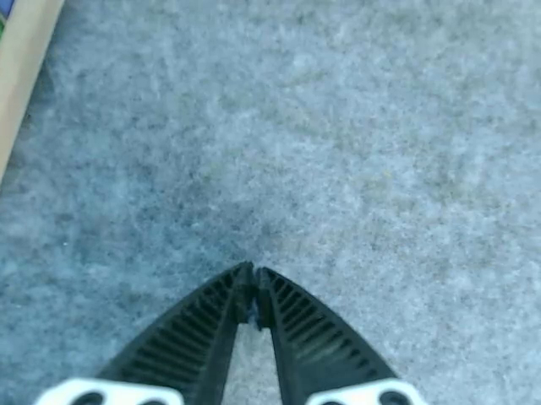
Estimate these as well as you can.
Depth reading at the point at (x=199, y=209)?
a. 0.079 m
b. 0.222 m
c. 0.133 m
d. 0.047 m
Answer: c
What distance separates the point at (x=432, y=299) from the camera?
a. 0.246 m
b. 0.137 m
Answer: b
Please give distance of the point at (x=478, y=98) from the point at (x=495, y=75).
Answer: 0.012 m
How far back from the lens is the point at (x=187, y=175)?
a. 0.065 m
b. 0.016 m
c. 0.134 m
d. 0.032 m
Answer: c
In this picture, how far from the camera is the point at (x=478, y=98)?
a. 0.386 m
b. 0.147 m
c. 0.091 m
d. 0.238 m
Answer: b
